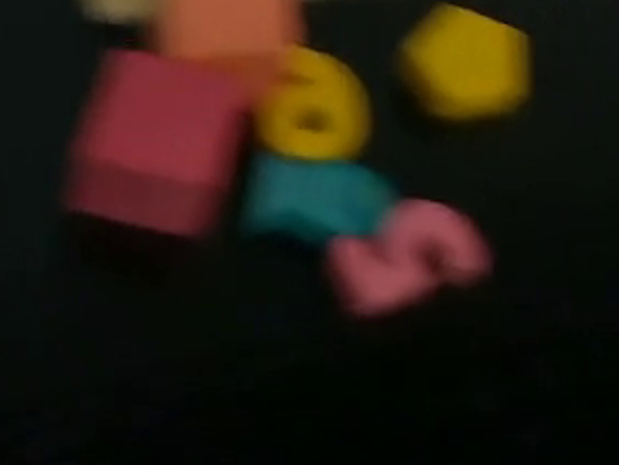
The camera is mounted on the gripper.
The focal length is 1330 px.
- check: width of the pink cube at pixel (154, 150) < 4 in? True or false?
- true
- Using depth, how far is the pink cube at pixel (154, 150) from the yellow pentagon at pixel (462, 60)? Measure in inches.
- 4.6 in
